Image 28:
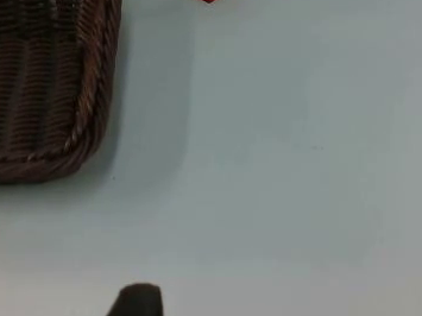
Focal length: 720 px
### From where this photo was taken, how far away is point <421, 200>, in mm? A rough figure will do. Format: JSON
{"result_mm": 467}

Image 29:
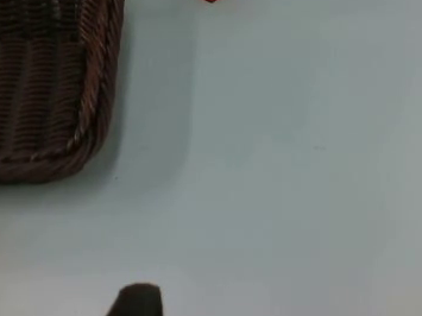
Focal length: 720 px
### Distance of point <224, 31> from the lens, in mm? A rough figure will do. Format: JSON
{"result_mm": 568}

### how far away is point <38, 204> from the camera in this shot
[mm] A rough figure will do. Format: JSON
{"result_mm": 469}

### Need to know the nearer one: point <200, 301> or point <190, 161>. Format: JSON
{"result": "point <200, 301>"}

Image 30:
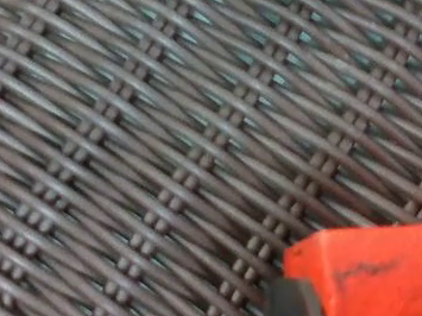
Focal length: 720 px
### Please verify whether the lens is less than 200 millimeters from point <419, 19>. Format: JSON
{"result": true}

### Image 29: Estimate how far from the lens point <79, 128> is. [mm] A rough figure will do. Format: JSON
{"result_mm": 429}

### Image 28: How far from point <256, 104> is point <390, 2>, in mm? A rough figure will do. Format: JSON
{"result_mm": 157}

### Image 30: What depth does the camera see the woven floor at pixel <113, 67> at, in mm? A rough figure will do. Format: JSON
{"result_mm": 158}

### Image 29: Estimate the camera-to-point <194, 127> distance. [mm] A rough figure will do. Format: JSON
{"result_mm": 508}

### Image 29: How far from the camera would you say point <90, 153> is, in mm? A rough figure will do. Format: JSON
{"result_mm": 432}

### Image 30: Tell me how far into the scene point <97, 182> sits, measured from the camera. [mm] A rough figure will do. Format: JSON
{"result_mm": 155}

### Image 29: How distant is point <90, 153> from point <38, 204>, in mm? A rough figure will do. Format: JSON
{"result_mm": 63}

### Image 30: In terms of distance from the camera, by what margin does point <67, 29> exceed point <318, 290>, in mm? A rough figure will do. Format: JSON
{"result_mm": 54}

